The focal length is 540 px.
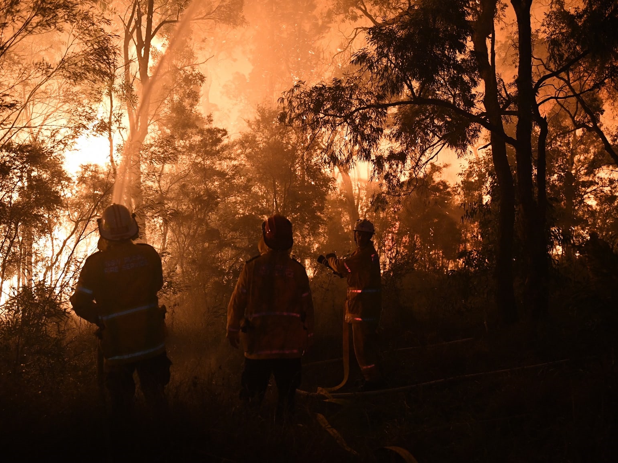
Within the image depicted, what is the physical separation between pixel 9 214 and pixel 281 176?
487 inches

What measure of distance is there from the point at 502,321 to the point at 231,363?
522 cm

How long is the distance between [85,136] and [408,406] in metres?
8.03

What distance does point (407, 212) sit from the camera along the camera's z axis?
24704 mm

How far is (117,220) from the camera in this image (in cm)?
421

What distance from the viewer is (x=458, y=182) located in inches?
1072

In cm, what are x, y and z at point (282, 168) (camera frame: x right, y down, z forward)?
(-100, -236, 2017)

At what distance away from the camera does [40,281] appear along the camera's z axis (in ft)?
26.5

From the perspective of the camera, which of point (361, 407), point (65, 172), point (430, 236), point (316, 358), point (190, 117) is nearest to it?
point (361, 407)

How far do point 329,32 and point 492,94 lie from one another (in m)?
35.4

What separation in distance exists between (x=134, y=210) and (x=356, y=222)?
6.97 meters

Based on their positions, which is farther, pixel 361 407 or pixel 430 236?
pixel 430 236

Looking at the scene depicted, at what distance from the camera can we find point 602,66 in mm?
11015

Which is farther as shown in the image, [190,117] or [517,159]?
[190,117]

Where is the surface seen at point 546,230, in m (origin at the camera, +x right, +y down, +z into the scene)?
(5.30, -0.02, 11.98)

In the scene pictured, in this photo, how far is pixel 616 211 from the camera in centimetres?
2373

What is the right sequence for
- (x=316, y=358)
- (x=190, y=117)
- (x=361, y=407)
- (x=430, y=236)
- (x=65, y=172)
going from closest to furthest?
(x=361, y=407), (x=316, y=358), (x=65, y=172), (x=190, y=117), (x=430, y=236)

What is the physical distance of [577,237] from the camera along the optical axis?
14184 millimetres

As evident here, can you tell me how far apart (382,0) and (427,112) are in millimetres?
6042

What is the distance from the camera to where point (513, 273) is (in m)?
12.2

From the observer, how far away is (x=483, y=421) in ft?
17.2

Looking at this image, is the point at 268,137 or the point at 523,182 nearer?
the point at 523,182

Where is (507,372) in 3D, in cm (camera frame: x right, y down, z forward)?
(254, 181, 690)
